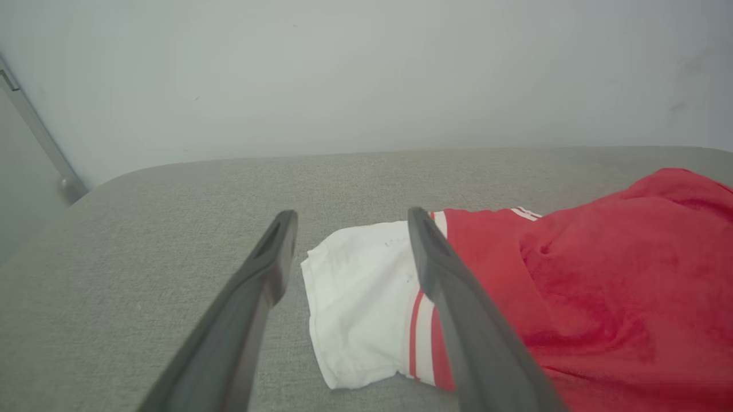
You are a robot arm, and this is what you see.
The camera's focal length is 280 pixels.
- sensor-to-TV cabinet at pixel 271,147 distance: No TV cabinet visible.
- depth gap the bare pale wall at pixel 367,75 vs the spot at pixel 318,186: 19.0 cm.
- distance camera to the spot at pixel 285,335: 18.8 cm.
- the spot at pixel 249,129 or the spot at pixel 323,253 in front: The spot at pixel 323,253.
